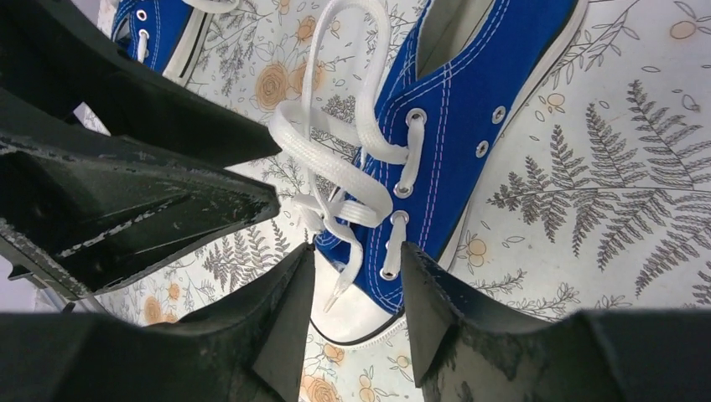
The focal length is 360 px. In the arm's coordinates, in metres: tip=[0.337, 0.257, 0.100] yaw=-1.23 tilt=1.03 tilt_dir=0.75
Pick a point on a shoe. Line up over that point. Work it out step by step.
Shoe: pixel (482, 48)
Going straight down, the gripper lands at: (441, 237)
Gap right in the picture: about 0.045 m
Gap up in the picture: about 0.084 m
Picture right, in the arm's axes = (cos(yaw), sin(yaw)) = (cos(-1.23), sin(-1.23)) = (0.334, -0.942)
Picture up, in the arm's axes = (-sin(yaw), cos(yaw)) = (0.942, 0.334)
Move = gap right * picture right + gap up * picture up = 0.045 * (0.334, -0.942) + 0.084 * (0.942, 0.334) = (0.094, -0.014) m
New position = tip + move = (0.337, 0.257) + (0.094, -0.014) = (0.431, 0.243) m
Distance to move = sqrt(0.094^2 + (-0.014)^2) = 0.095 m
Already lined up (within 0.02 m)? 0.095 >= 0.02, so no
